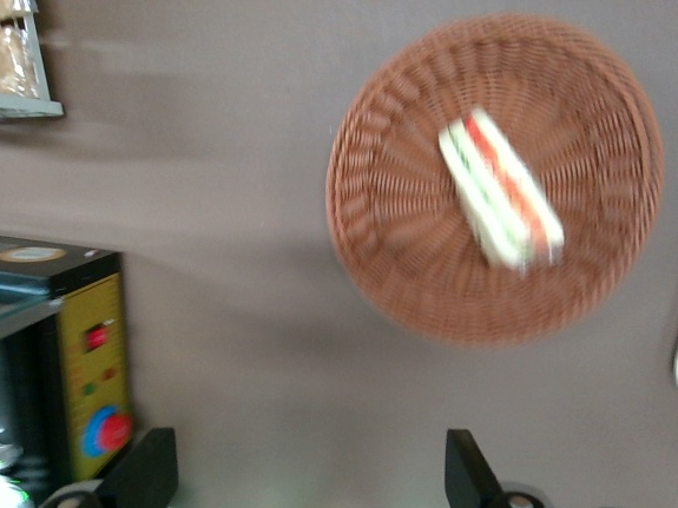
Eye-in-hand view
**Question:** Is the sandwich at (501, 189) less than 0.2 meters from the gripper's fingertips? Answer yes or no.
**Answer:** no

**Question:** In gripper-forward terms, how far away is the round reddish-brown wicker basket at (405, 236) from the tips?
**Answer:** Close to 0.323 meters.

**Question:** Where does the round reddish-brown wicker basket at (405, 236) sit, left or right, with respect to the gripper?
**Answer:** Easy: right.

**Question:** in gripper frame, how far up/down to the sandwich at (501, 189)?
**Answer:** Go 0.097 meters up.

